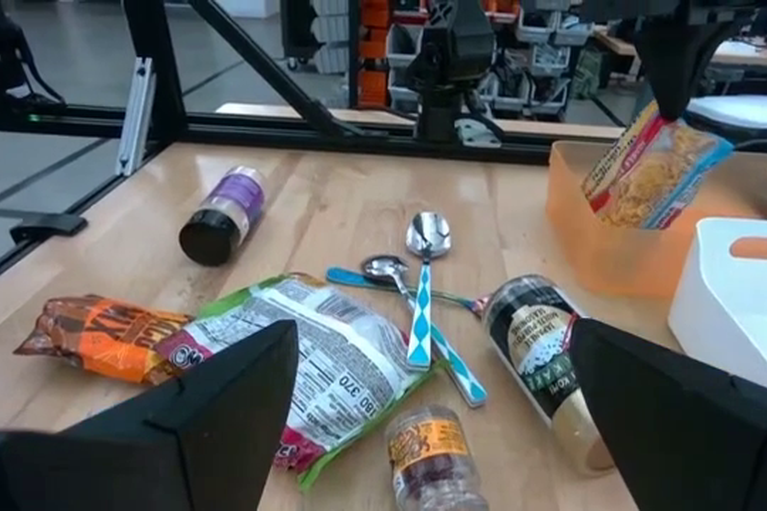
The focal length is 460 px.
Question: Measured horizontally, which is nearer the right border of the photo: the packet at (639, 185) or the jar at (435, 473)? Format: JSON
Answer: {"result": "the packet"}

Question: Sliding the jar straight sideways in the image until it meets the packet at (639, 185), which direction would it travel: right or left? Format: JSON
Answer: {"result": "right"}

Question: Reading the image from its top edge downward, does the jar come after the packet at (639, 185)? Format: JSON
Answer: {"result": "yes"}

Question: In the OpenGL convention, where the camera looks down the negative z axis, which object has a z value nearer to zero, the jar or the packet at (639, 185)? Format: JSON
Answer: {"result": "the jar"}

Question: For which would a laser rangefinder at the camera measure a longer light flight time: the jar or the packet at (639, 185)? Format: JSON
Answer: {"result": "the packet"}

